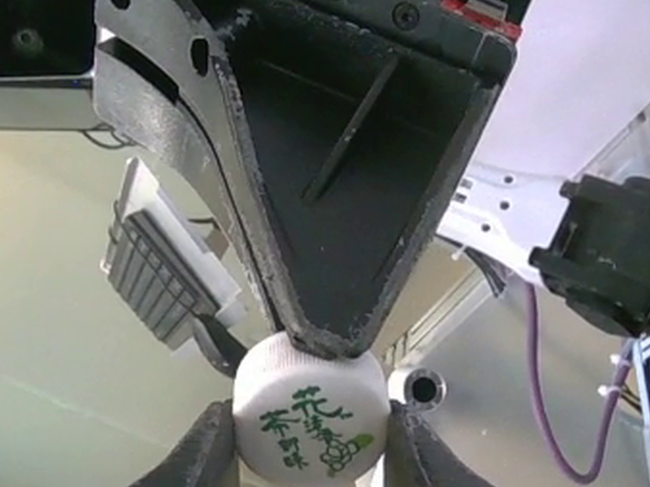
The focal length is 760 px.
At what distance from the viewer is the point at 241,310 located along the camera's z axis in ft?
2.690

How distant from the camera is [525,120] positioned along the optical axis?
794 millimetres

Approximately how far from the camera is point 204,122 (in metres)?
0.180

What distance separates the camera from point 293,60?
0.186m

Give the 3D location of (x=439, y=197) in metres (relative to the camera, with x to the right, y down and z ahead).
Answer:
(0.024, -0.009, 0.161)

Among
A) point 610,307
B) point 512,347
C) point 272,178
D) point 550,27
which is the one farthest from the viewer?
point 512,347

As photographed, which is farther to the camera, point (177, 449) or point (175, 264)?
point (175, 264)

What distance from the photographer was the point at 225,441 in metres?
0.111

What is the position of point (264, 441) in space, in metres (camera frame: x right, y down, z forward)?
(-0.011, 0.035, 0.130)

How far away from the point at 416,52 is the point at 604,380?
1.653 feet

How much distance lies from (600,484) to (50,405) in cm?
85.9

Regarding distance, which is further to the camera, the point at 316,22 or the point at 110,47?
the point at 110,47

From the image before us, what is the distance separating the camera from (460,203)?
0.492 meters

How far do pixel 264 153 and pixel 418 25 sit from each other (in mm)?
49

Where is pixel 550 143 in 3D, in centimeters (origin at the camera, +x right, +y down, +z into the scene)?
(23.7, -10.4, 80.5)

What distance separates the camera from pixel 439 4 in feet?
0.579

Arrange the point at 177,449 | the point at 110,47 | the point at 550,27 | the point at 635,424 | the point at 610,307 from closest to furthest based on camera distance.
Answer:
the point at 177,449
the point at 110,47
the point at 610,307
the point at 635,424
the point at 550,27

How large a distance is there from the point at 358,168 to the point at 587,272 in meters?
0.327

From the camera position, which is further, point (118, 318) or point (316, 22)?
point (118, 318)

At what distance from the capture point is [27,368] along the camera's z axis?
3.616 ft

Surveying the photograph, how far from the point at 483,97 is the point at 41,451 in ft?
3.834

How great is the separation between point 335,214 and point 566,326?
0.598 metres

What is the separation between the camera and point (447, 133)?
0.580ft
